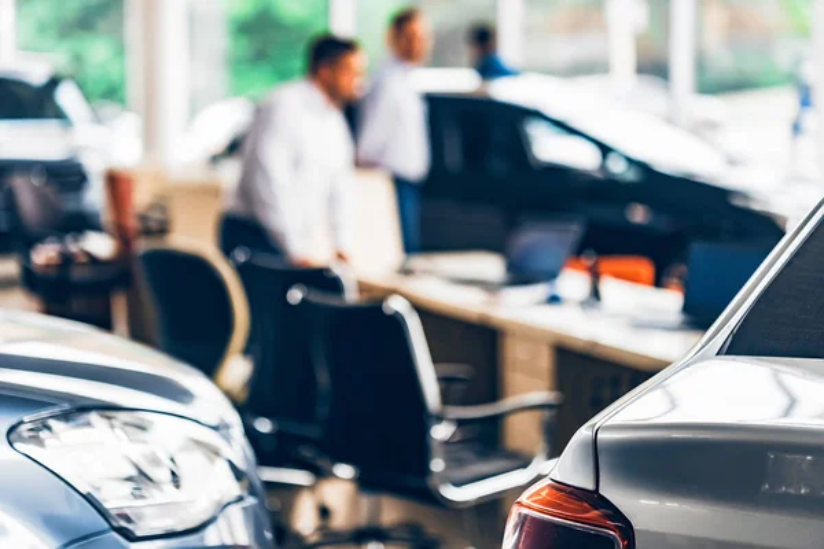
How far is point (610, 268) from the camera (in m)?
7.49
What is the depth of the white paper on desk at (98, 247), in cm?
955.6
